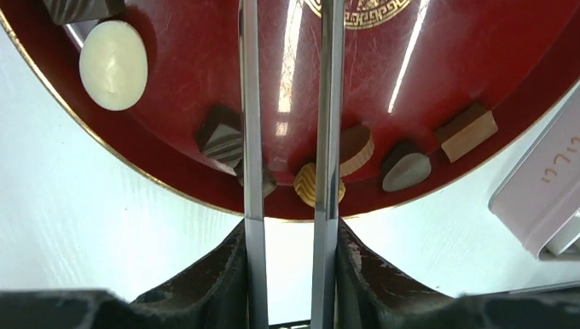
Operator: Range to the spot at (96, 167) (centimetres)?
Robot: Roughly 21.1 cm
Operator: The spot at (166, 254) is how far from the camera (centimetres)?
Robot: Roughly 26.4 cm
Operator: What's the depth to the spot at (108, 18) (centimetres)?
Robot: Roughly 16.1 cm
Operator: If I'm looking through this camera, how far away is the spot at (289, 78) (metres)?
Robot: Roughly 0.202 m
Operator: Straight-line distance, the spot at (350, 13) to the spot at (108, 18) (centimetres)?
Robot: Roughly 11.3 cm
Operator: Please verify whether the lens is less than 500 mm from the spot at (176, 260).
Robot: Yes
